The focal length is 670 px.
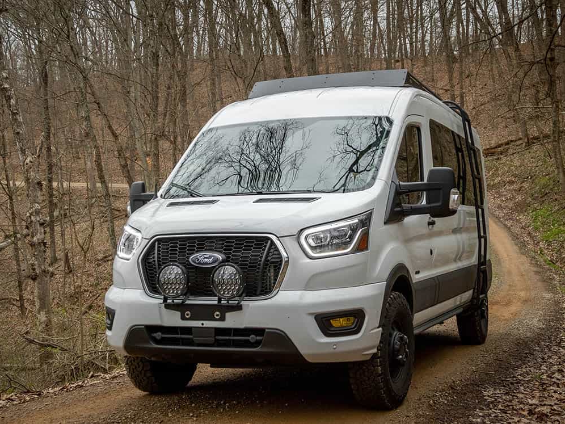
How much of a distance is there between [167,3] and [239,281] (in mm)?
14012

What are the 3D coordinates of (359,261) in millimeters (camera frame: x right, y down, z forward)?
(541, 351, 4727)

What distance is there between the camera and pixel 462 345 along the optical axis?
333 inches

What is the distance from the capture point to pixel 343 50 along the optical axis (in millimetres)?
42938

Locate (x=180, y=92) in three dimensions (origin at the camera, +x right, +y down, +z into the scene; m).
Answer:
(-2.90, -3.39, 19.13)

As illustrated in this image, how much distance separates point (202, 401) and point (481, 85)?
145 feet

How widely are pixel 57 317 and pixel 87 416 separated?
36.6ft

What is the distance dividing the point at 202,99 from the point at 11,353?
3933cm

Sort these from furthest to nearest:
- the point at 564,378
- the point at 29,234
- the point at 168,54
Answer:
1. the point at 168,54
2. the point at 29,234
3. the point at 564,378

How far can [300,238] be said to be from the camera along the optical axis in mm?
4629

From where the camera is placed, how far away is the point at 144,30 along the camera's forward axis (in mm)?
18813

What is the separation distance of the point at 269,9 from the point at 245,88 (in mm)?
4354

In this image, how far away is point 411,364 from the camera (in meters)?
5.52

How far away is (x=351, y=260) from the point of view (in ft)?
15.4

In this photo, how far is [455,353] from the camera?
7855 millimetres

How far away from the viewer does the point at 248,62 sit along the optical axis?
30.8 m

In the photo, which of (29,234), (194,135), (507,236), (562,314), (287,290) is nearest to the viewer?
(287,290)

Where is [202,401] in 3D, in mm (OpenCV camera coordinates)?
(-681, 1602, 5695)

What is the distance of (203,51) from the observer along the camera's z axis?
3097 centimetres

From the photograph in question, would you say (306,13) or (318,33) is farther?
(318,33)

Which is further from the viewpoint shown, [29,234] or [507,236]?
[507,236]

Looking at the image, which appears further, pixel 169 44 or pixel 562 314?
pixel 169 44

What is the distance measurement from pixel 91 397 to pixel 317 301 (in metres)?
2.80
